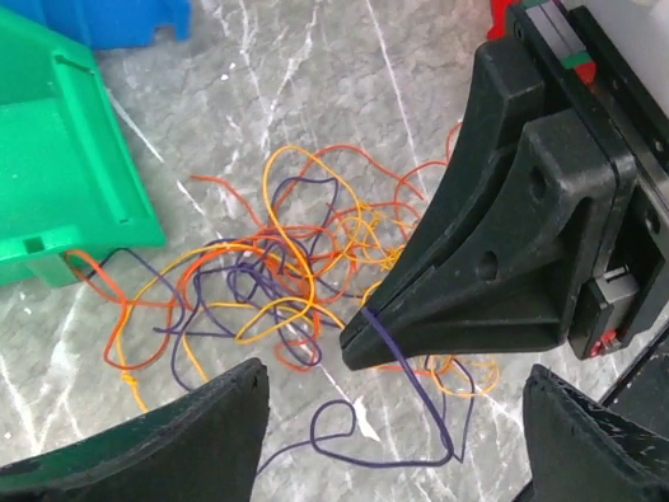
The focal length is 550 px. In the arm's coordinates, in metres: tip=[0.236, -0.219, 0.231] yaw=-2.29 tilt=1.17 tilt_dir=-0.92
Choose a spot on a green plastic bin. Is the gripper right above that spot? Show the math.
Green plastic bin: pixel (13, 187)
Going straight down, the gripper lands at: (263, 409)
Offset right in the image ≈ -0.148 m
Offset up in the image ≈ 0.118 m
Image right, in the arm's axes = (cos(yaw), sin(yaw)) = (cos(-2.29), sin(-2.29)) = (-0.659, -0.752)
Image up, in the arm's axes = (-sin(yaw), cos(yaw)) = (0.752, -0.659)
Move = offset right · image right + offset up · image up = -0.148 · (-0.659, -0.752) + 0.118 · (0.752, -0.659) = (0.186, 0.034) m
New position = tip + move = (0.236, -0.219) + (0.186, 0.034) = (0.422, -0.185) m
Length of the move = √(0.186² + 0.034²) = 0.189 m
Lined up (within 0.02 m)? 0.189 ≥ 0.02, so no
